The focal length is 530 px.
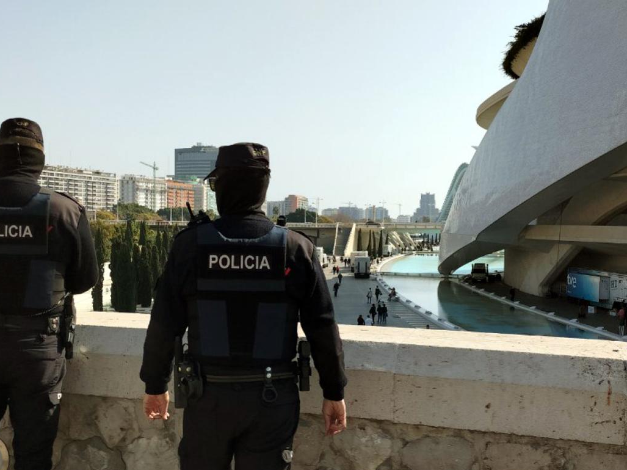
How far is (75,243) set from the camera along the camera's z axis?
2200mm

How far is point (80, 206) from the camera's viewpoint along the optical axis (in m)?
2.32

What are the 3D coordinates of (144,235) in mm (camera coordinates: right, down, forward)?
(-11707, 25, 36722)

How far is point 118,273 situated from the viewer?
2551 centimetres

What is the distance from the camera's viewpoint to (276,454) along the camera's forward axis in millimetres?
1723

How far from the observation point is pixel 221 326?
1774 millimetres

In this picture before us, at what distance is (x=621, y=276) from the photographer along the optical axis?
2246cm

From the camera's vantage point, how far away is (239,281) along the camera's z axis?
1.77 metres

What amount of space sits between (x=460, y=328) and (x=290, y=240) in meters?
19.8

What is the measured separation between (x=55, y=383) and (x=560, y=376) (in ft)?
6.47

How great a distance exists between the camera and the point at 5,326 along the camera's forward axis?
2.04 meters

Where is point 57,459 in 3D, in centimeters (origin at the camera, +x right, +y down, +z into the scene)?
(-122, 107, 253)

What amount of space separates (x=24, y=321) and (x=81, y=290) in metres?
0.26

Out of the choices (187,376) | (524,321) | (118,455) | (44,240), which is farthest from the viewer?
(524,321)

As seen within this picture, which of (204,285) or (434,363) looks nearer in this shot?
(204,285)

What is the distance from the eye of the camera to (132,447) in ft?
8.06

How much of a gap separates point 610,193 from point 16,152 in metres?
26.2

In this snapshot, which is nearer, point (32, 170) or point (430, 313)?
point (32, 170)

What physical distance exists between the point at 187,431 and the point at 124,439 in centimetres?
90

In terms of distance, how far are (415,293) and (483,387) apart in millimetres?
29983

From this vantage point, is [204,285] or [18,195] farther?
[18,195]

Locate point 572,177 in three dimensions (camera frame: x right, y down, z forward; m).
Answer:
(9.04, -2.01, 18.41)

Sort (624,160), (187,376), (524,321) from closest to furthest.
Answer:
(187,376)
(624,160)
(524,321)
